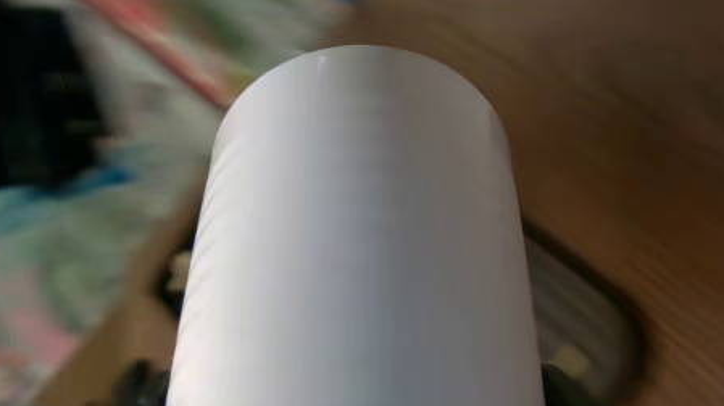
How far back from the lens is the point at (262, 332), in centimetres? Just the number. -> 7.2
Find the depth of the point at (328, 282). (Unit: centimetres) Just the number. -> 7.3
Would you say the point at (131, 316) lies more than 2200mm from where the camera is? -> no
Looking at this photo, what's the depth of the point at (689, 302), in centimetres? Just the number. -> 31.1
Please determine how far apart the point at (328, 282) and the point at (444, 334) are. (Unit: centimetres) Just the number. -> 1.8
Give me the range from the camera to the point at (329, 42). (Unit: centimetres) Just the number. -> 92.2
